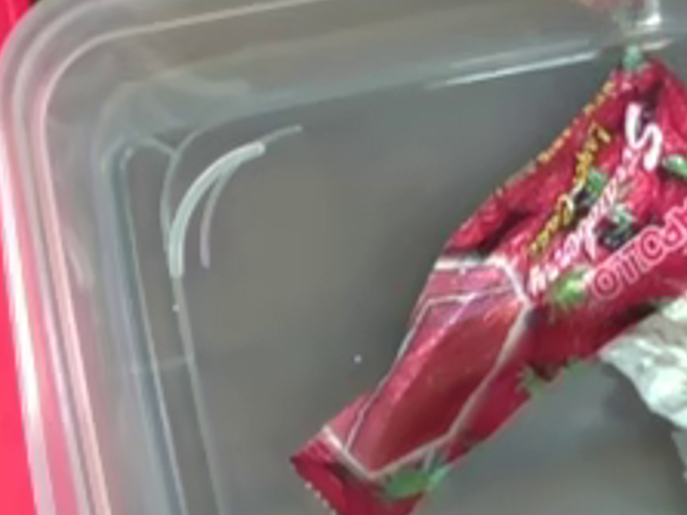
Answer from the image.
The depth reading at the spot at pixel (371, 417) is 23.7 cm.
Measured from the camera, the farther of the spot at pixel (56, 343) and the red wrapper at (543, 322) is the red wrapper at (543, 322).
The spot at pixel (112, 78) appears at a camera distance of 16.5 cm.
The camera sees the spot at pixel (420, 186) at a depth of 25.6 cm.
